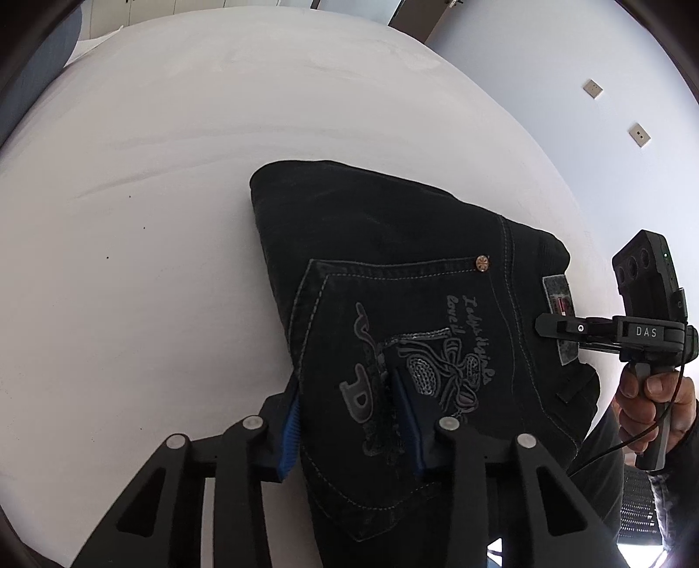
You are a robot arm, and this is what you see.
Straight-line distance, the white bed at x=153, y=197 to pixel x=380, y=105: 9.4 inches.
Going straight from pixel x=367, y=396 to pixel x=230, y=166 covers 6.3 inches.
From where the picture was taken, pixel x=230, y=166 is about 5.9 inches away.
